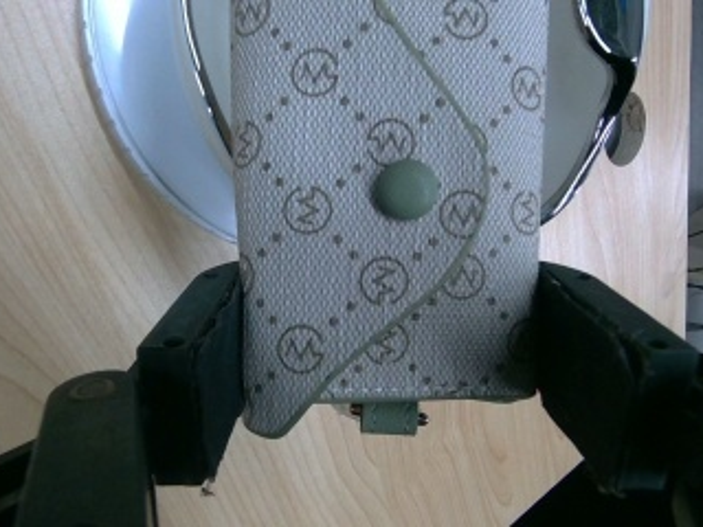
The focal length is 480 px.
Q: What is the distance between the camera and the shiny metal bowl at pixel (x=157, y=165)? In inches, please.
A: 6.6 in
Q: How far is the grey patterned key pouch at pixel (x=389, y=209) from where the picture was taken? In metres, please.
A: 0.080 m
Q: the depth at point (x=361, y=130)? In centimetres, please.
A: 7.9 cm
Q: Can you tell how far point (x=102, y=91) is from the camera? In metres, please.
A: 0.153 m
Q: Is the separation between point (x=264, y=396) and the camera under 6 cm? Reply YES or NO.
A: NO
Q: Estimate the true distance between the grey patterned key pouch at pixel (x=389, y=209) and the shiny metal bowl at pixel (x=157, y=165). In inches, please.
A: 4.6 in
